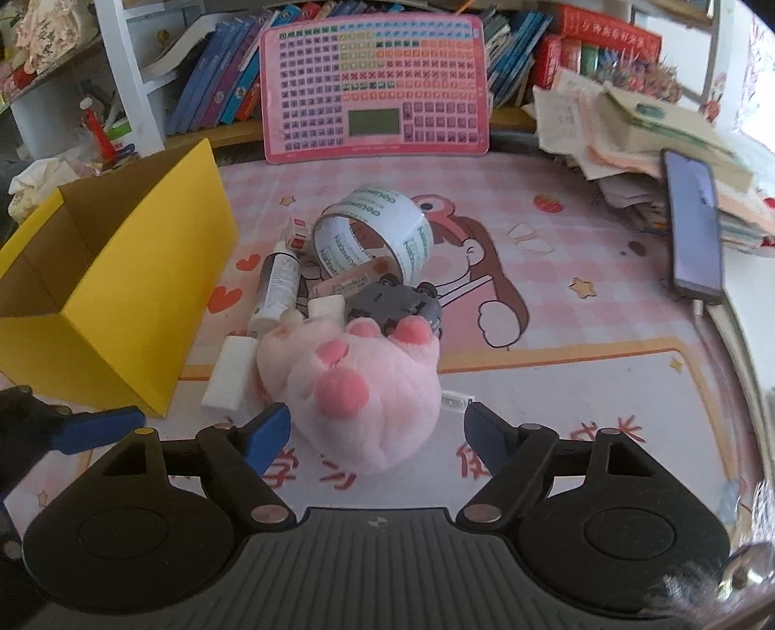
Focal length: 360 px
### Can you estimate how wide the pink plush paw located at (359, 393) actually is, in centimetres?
2.3cm

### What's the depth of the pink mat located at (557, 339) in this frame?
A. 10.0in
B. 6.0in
A

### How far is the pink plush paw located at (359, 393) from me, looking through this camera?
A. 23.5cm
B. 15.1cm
B

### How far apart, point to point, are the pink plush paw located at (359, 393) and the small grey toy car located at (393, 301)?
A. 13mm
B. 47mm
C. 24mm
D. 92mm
D

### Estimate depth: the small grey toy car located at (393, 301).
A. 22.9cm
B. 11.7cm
A

